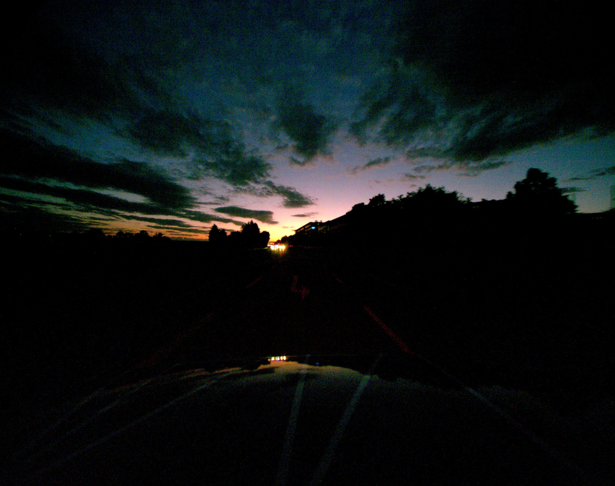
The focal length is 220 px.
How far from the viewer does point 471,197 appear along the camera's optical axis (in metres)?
25.5

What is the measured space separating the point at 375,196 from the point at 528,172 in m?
24.2

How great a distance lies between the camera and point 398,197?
4110 cm

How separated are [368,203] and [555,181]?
28.3 meters

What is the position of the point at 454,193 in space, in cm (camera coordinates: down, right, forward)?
(-644, 1831, 2707)

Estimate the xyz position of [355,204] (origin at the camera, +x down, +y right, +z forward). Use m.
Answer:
(-10.51, 12.20, 56.14)

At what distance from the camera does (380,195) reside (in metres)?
48.6

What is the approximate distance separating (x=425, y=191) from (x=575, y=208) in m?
16.8

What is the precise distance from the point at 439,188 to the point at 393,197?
13.4 metres

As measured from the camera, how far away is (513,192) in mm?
32311

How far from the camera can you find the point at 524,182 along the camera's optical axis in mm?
31769

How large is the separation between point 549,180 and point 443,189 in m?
13.1

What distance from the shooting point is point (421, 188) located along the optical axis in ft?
107

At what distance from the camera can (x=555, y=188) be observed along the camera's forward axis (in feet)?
99.9

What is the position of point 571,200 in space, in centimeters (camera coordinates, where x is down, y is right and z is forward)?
(-598, 3541, 2910)

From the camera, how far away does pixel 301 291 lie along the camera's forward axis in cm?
778

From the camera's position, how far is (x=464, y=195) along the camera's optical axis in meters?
25.7
